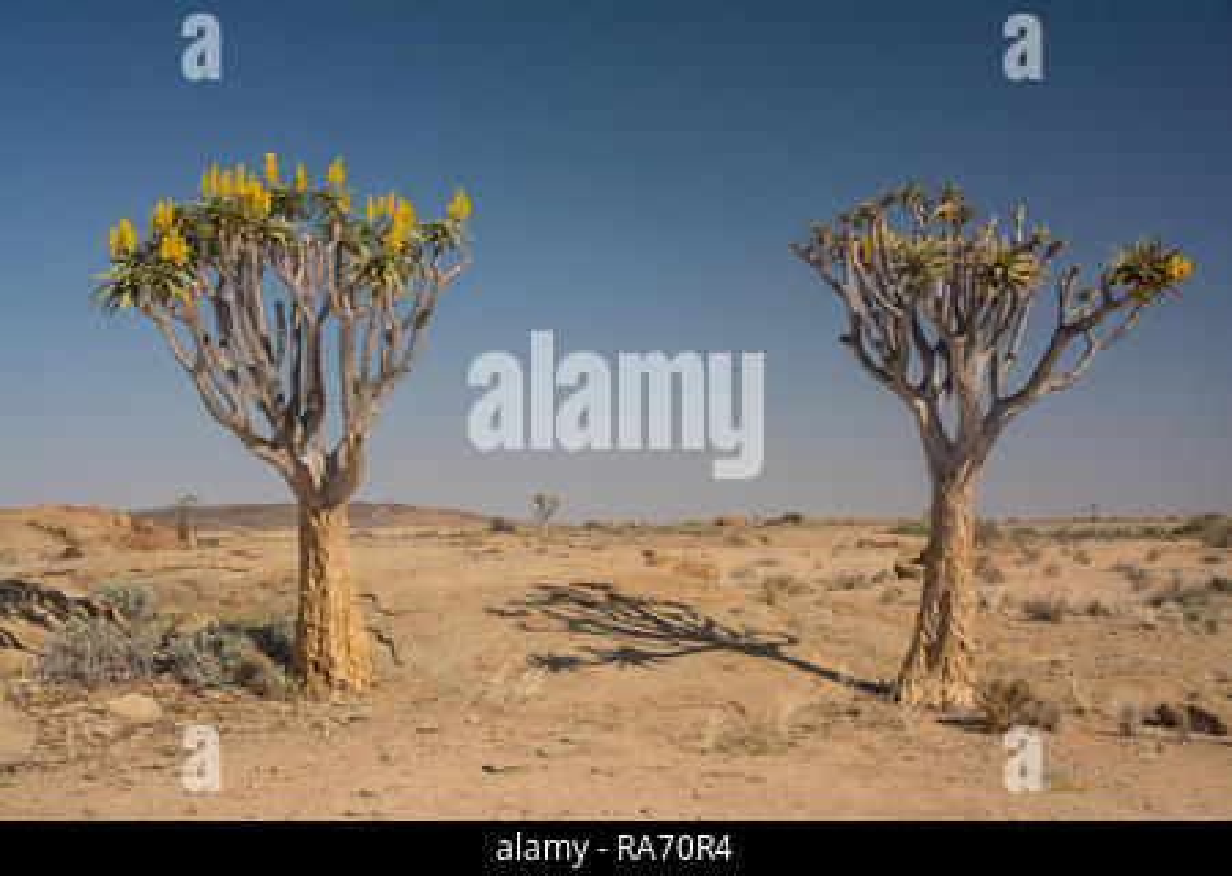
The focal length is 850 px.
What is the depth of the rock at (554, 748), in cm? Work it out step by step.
Opposite edges: (536, 753), (578, 744)
Physical size ≈ 40.0 cm
Size in pixels = √((578 − 536)² + (753 − 744)²) = 43 px
Depth = focal length × physical size ÷ size in pixels = 850 × 40.0 ÷ 43 = 790.7 cm
